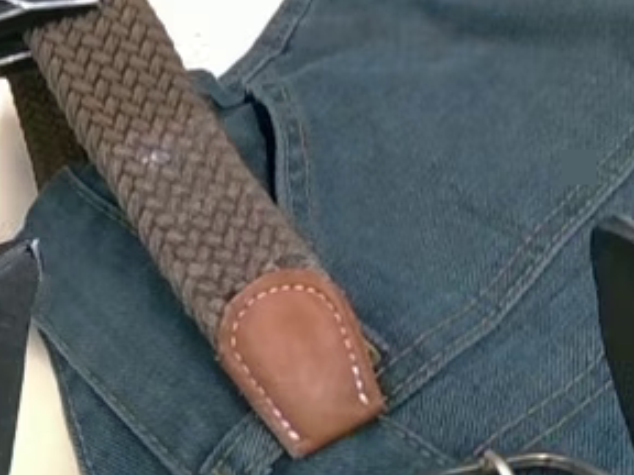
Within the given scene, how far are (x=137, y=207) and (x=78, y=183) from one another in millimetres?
56

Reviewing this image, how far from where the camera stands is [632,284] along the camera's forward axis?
0.096 m

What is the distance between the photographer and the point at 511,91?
0.929 ft

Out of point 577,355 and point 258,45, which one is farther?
point 258,45

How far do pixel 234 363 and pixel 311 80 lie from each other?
133mm

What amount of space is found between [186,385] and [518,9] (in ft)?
0.591

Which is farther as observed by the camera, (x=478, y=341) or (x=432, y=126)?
(x=432, y=126)

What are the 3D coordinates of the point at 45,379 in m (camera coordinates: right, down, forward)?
(-0.077, 0.040, 0.243)

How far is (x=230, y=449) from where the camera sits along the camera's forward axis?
7.77 inches

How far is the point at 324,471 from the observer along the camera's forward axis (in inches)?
7.59

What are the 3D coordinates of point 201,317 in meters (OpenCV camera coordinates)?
(-0.027, 0.018, 0.200)

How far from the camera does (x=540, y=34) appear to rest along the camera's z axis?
11.66 inches

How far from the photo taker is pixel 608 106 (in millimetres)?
271

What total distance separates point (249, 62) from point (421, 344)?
0.149 metres

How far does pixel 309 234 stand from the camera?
0.805 ft

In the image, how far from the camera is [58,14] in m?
0.216

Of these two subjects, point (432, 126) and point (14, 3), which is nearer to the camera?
point (14, 3)

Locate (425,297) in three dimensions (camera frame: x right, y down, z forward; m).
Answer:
(0.028, 0.015, 0.228)

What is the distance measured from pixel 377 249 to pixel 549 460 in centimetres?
7.8

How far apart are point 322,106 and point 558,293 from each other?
10.5 centimetres

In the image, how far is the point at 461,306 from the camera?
0.738 ft
